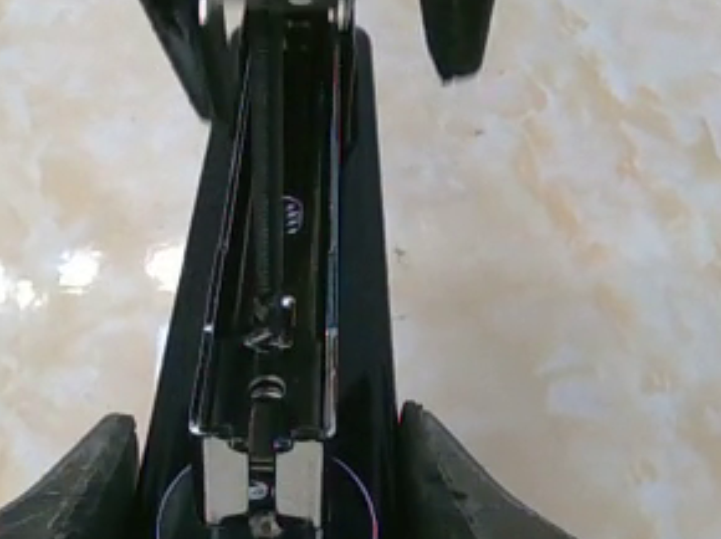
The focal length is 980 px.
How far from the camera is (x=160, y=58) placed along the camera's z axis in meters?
0.36

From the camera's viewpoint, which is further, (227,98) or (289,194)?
(227,98)

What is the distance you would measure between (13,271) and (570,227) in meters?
0.19

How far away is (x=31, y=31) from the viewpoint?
1.220ft

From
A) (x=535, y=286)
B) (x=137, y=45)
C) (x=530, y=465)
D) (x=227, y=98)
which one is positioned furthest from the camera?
(x=137, y=45)

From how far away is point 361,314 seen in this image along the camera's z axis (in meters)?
0.14

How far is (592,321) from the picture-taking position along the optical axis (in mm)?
314

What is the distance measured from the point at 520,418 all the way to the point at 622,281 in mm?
58

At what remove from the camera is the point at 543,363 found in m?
0.31

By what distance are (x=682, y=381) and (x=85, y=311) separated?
0.629ft

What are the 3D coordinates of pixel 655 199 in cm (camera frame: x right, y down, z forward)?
(9.8, -2.3, 33.2)

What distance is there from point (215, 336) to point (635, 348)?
22.5 centimetres

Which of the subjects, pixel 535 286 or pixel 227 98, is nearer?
pixel 227 98

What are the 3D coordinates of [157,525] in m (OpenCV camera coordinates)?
(-0.025, 0.032, 0.117)

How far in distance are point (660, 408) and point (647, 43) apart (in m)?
0.14

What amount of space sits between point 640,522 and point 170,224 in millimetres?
178

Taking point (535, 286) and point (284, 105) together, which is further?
point (535, 286)

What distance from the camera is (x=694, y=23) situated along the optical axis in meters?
0.36

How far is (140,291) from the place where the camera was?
0.32 metres

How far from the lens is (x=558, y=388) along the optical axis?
11.97 inches

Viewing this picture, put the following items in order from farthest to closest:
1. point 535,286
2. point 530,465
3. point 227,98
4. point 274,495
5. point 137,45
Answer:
point 137,45 > point 535,286 > point 530,465 > point 227,98 > point 274,495

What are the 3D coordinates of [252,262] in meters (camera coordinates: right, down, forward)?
(-0.012, -0.001, 0.111)

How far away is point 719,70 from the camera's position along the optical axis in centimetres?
35.4
